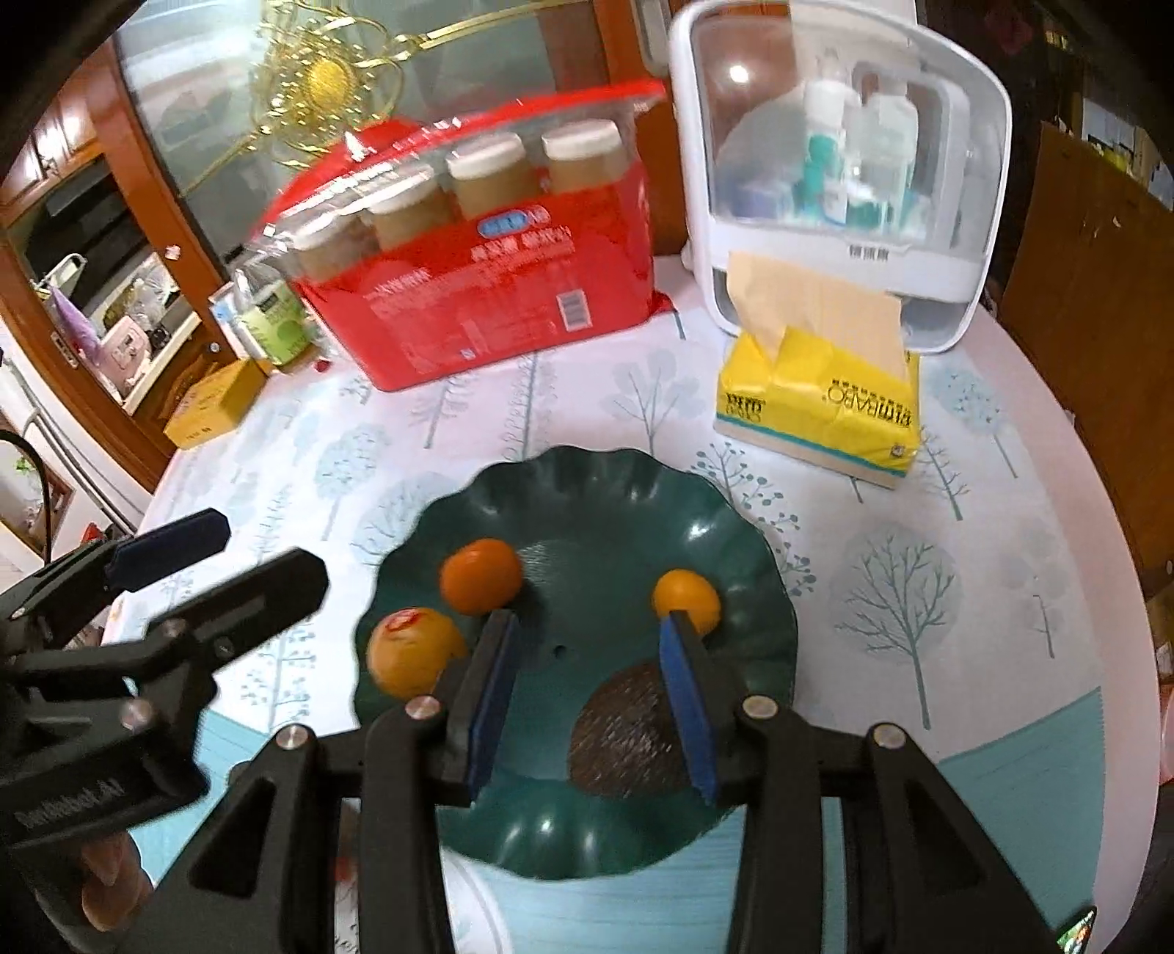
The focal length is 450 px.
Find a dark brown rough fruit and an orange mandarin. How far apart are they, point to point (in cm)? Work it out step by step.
Dark brown rough fruit: at (632, 734), depth ≈ 15.4 cm
Orange mandarin: at (481, 574), depth ≈ 22.6 cm
Offset in the image plane ≈ 8.8 cm
Depth offset = 22.6 - 15.4 = 7.2 cm
Total distance = √(offset in the image plane² + depth offset²) = √(8.8² + 7.2²) = 11.4 cm
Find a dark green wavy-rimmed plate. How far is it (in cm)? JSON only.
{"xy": [588, 478], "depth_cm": 27.3}
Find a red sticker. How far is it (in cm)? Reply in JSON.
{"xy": [403, 620], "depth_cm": 20.4}
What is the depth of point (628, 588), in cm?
24.2
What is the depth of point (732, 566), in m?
0.224
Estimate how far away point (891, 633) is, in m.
0.201
